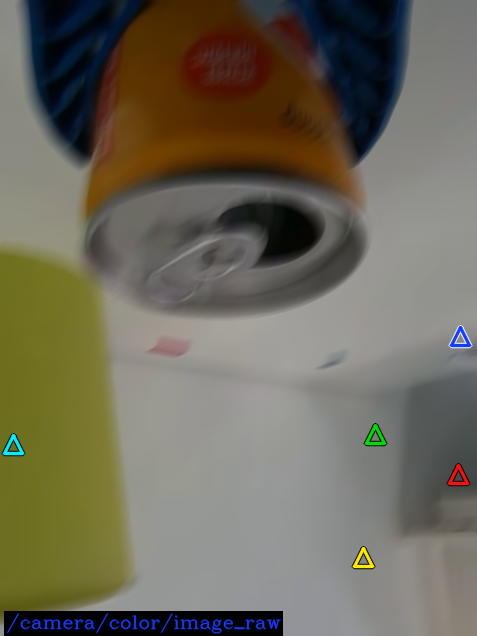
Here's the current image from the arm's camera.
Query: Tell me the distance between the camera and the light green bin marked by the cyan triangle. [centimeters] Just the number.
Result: 28
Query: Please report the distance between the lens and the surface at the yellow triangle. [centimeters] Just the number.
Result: 76
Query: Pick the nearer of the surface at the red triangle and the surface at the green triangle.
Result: surface at the green triangle
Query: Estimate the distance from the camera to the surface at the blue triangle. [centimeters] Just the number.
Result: 65
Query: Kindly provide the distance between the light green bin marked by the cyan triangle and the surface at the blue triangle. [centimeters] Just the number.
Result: 56
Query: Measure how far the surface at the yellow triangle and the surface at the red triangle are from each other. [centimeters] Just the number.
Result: 41
